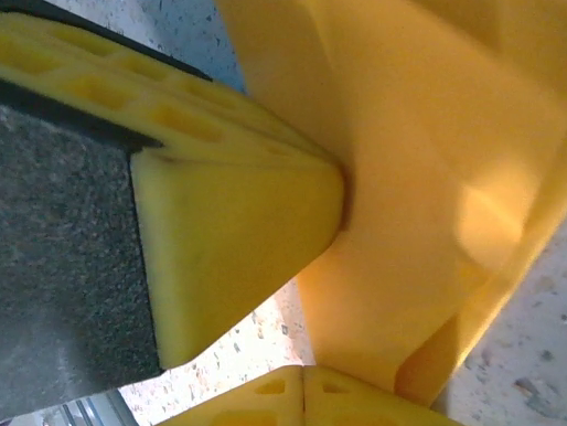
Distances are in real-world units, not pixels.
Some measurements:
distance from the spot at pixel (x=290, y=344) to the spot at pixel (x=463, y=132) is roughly 6.2cm
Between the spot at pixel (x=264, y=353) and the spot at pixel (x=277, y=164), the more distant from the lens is the spot at pixel (x=264, y=353).
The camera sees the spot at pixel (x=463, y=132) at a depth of 6.0cm.
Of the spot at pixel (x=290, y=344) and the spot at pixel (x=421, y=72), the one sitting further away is the spot at pixel (x=290, y=344).
